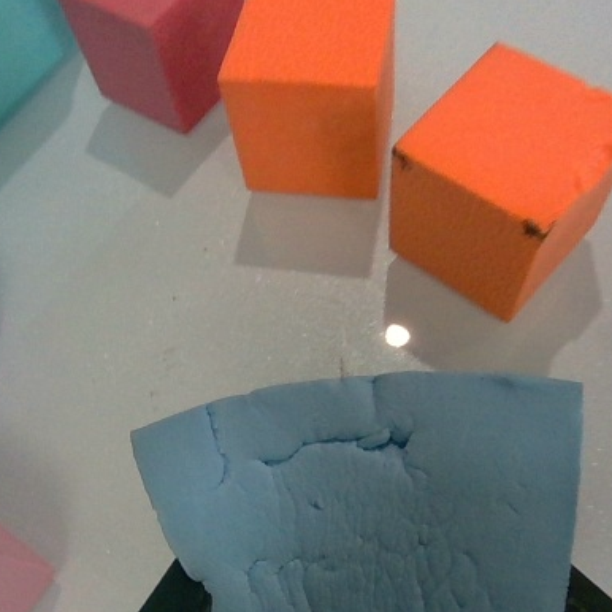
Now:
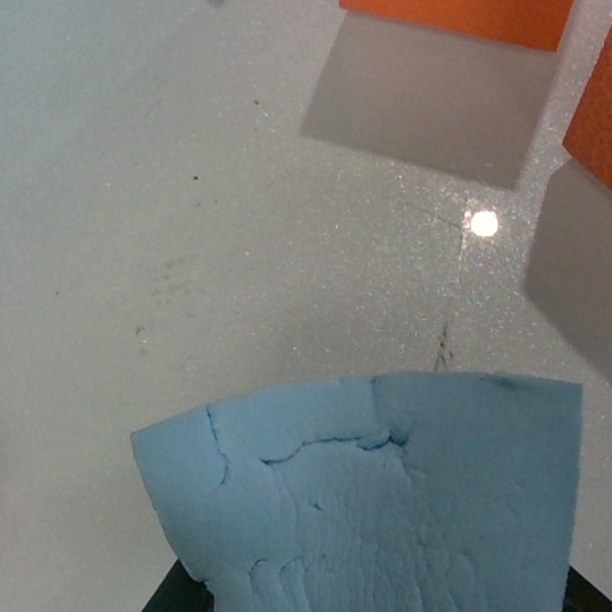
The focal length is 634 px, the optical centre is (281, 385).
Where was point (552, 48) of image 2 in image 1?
[375, 196]
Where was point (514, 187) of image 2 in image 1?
[368, 276]
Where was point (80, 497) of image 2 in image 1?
[127, 507]
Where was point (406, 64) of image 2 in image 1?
[293, 216]
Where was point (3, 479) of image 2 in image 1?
[72, 507]
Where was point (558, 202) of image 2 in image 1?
[394, 281]
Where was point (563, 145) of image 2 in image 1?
[390, 246]
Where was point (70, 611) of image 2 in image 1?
[132, 581]
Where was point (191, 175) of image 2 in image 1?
[170, 298]
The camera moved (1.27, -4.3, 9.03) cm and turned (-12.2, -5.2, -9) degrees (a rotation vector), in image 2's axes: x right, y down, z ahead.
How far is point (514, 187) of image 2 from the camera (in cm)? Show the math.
In image 1: (368, 276)
Lens distortion: small
Without the rotation = (368, 276) rotated by (12.2, 5.2, 9) degrees = (463, 148)
Parallax in x = 463 - 514 = -51 px
Pixels from centre = 463 - 281 = 182 px
Depth = (focal length × move right - pixels from centre × move ahead) / parallax = (634 × 1.27 - 182 × 9.03) / (-51) = (805.18 - 1643.46) / (-51) = -838.28 / (-51) = 16.4 cm
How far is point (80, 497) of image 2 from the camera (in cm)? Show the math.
In image 1: (127, 507)
Lens distortion: small
Without the rotation = (127, 507) rotated by (12.2, 5.2, 9) degrees = (182, 350)
Parallax in y = 350 - 497 = -147 px
Pixels from centre = 350 - 385 = -35 px
Depth = (focal length × move down - pixels from centre × move ahead) / parallax = (634 × (-4.3) - (-35) × 9.03) / (-147) = (-2726.2 - (-316.05)) / (-147) = -2410.15 / (-147) = 16.4 cm
